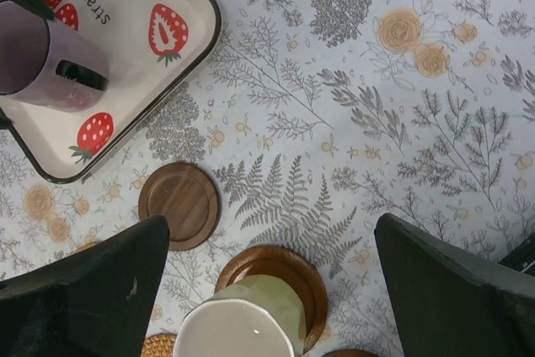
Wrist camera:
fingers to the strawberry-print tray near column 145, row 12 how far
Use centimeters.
34.3cm
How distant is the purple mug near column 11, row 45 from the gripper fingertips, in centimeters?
36.9cm
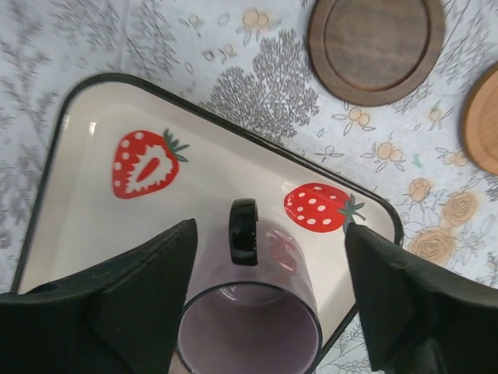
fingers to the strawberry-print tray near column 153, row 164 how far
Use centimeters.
13.7cm
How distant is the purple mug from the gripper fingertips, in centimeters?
14.1cm
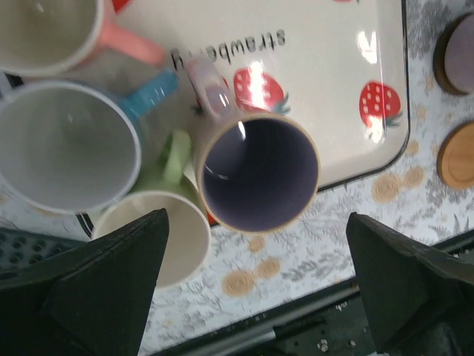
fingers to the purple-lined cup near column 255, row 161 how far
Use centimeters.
17.2cm
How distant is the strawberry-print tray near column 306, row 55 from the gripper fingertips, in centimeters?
22.2cm
